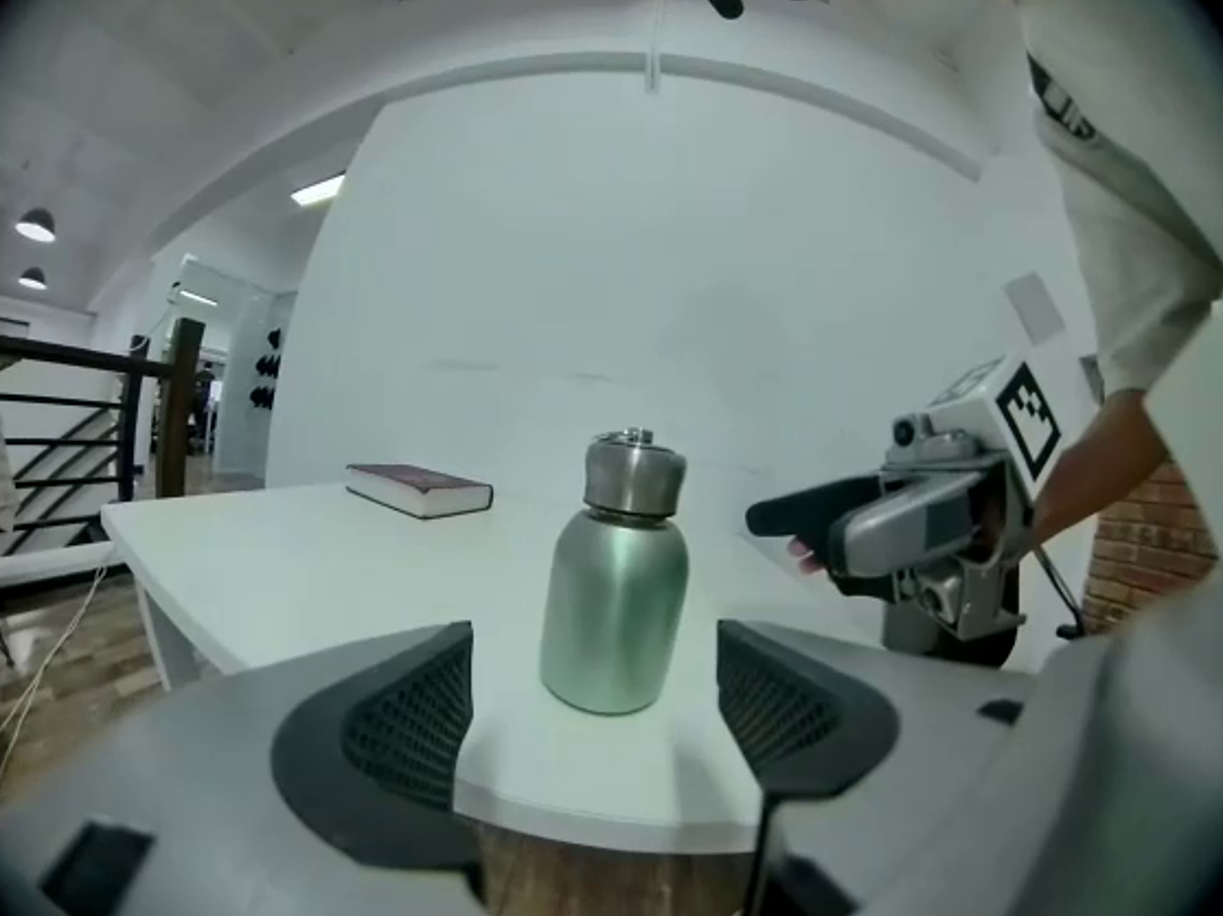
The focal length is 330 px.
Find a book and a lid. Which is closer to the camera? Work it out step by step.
Book: at (417, 491), depth ≈ 43.9 cm
Lid: at (632, 476), depth ≈ 15.4 cm
Comparison: 15.4 < 43.9
Answer: lid
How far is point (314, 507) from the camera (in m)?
0.38
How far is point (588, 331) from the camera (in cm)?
70.7
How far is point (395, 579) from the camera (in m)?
0.26
